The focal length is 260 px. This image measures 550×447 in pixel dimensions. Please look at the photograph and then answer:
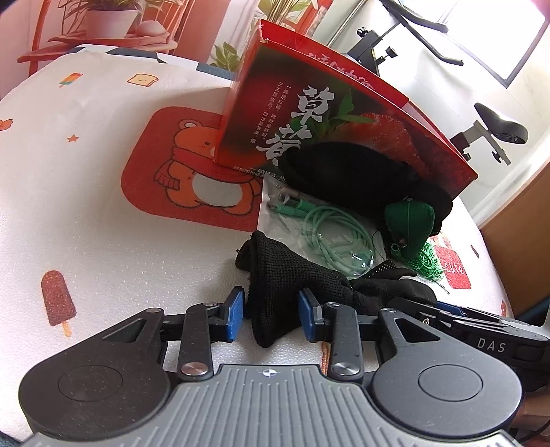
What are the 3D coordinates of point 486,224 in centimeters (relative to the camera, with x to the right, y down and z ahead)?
(55.0, -2.0, 48.6)

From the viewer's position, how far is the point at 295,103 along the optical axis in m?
0.18

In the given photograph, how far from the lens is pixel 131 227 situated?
6.31 inches

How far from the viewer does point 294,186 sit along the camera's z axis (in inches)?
9.42

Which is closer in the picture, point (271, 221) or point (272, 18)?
point (271, 221)

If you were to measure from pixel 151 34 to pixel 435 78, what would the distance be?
1.14 metres

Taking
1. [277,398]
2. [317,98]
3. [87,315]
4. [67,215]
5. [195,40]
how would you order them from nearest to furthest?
[277,398] → [87,315] → [67,215] → [317,98] → [195,40]

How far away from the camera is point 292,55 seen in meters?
0.15

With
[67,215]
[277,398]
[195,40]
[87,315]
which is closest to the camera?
[277,398]

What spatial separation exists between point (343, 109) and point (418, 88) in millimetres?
1128

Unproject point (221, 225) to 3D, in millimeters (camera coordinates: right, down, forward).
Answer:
(-38, -5, 195)

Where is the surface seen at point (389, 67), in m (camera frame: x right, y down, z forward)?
(0.594, -0.818, 0.995)

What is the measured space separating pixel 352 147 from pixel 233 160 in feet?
0.35

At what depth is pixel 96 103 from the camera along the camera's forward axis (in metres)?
0.22

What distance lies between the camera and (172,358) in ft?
0.40

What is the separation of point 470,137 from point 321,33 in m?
0.92

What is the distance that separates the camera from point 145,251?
0.15 meters

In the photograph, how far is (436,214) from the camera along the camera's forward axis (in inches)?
9.93

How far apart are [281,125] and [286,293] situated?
135mm

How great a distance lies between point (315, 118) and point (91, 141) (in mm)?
203

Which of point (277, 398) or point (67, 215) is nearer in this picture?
point (277, 398)

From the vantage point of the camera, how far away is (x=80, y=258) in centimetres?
13.1
